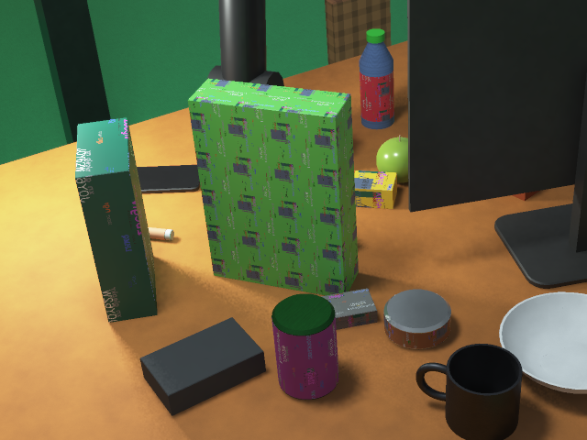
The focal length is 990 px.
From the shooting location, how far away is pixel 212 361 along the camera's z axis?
1196mm

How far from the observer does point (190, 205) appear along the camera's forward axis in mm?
1545

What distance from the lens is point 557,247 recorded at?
1.373 metres

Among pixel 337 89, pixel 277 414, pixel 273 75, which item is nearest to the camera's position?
pixel 277 414

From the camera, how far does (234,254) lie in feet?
4.446

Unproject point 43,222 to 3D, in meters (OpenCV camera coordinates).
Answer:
(-0.389, 0.004, 1.536)

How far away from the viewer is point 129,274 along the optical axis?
4.215 ft

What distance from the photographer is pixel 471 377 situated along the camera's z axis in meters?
1.155

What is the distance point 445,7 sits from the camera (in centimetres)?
114.8

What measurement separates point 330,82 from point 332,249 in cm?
64.2

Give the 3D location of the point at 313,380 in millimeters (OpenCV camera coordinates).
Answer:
(23, 189, 1157)

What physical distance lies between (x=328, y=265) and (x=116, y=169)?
307 millimetres

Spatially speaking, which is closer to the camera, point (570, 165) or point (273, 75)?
point (570, 165)

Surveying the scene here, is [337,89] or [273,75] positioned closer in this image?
[273,75]

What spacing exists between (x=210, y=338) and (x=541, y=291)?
44.6 cm

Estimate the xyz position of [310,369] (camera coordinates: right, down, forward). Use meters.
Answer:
(0.020, 0.174, 1.147)

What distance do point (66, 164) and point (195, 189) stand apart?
0.256m

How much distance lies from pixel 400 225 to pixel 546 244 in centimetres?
21.2

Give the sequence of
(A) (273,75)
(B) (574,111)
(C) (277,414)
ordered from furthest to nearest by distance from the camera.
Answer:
(A) (273,75) → (B) (574,111) → (C) (277,414)

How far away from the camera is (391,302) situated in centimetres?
126.4

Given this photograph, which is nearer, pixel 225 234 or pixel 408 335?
pixel 408 335

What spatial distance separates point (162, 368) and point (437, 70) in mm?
491

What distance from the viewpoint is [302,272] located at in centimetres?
132.9
